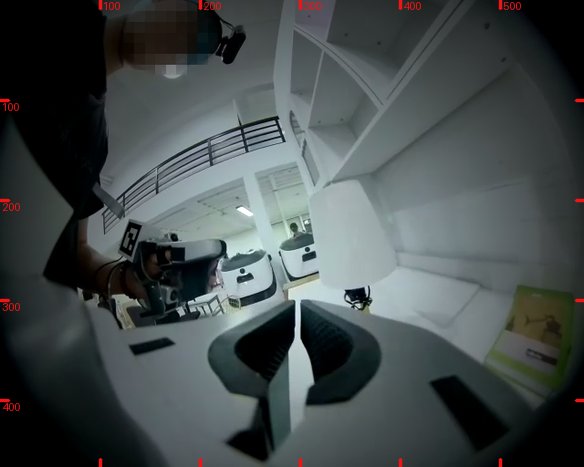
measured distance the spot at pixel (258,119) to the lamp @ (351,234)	3.8 m
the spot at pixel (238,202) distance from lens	3.5 m
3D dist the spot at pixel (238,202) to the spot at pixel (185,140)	2.1 m
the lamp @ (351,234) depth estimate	0.2 m
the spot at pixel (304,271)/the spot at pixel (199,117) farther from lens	the spot at pixel (199,117)
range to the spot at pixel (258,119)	2.7 m
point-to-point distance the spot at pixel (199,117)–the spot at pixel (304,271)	4.5 m
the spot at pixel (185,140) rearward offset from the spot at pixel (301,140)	1.8 m
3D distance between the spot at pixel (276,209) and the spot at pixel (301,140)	3.2 m
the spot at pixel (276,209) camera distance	3.8 m
